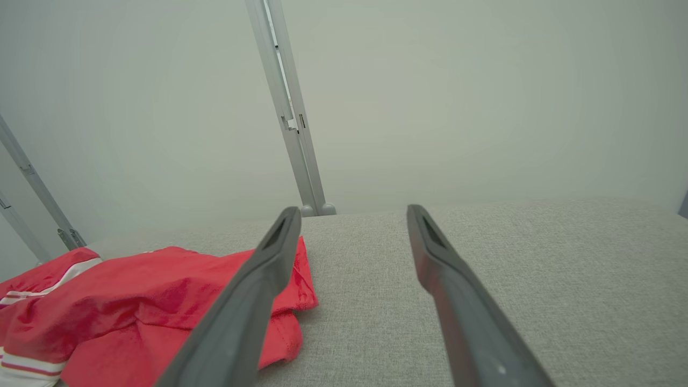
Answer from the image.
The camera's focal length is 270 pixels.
what's the real distance the point at (x=196, y=166) to the point at (x=113, y=314)

62.7 cm

what's the real distance the point at (x=402, y=341) to the point at (x=451, y=256)

17.9 cm

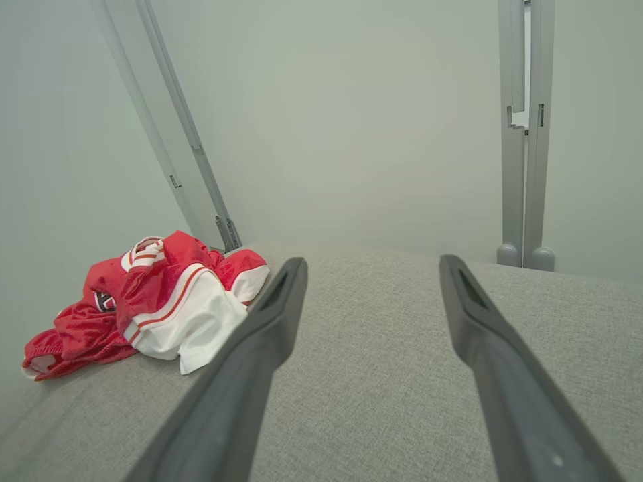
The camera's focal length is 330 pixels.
what's the real distance the point at (x=624, y=254) to the point at (x=618, y=192)

11.1 cm

what's the real distance the point at (x=480, y=124) to the point at (x=123, y=30)

95.4 cm

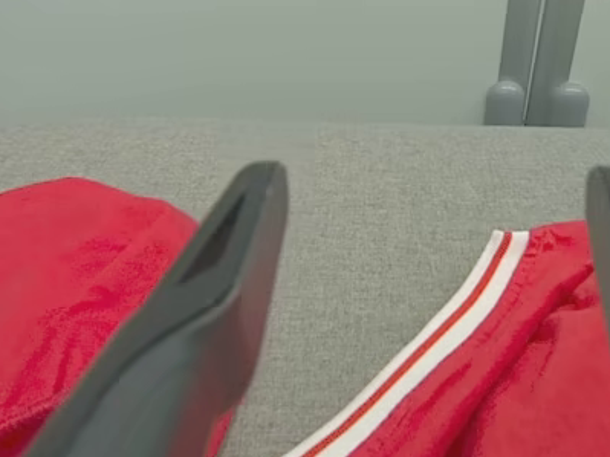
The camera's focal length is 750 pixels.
what's the real distance the point at (x=155, y=256) to the point at (x=214, y=173)

11.5 cm

what's the real distance the point at (x=294, y=323) to the point at (x=246, y=456)

6.0 cm

